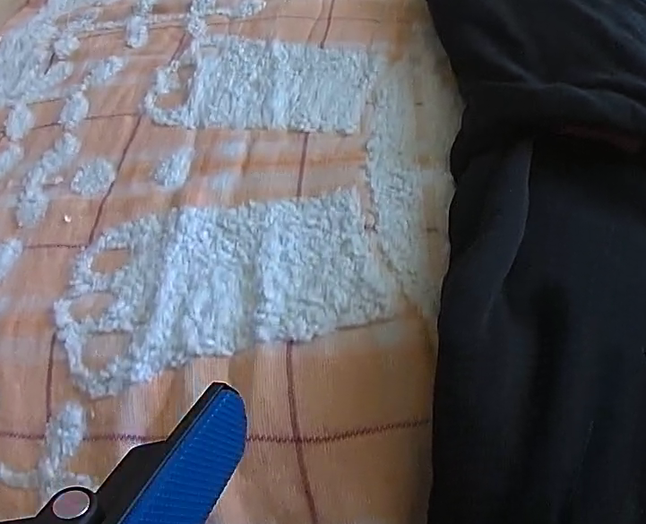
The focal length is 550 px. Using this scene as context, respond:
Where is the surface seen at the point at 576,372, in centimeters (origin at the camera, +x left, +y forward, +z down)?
(-6.8, 13.7, 3.1)

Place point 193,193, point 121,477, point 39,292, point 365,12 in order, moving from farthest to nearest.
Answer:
point 365,12
point 193,193
point 39,292
point 121,477

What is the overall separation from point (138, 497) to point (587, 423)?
111 millimetres

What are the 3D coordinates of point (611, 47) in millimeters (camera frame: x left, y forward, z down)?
(-138, 231, -108)

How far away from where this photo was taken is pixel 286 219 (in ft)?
0.650

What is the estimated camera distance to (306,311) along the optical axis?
170 millimetres

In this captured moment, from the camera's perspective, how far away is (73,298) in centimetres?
17.6

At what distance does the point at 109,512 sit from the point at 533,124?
0.190 meters

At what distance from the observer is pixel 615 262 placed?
162 mm

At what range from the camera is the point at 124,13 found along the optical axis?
0.300m

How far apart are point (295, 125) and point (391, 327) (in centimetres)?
10.7

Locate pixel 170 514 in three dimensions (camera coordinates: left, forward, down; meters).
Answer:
(0.028, 0.086, 0.043)

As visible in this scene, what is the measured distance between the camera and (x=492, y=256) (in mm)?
154

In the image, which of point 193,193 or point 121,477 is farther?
point 193,193

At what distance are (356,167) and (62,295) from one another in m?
0.122

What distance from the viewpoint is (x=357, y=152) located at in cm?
22.1

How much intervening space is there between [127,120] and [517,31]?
0.625 ft

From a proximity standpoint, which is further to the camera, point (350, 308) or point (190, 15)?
point (190, 15)

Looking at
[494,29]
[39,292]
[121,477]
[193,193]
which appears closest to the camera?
[121,477]

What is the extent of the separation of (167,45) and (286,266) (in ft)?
0.546

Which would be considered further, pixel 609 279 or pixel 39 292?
pixel 39 292

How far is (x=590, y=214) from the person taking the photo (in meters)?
0.180

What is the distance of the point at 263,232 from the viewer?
7.62 inches
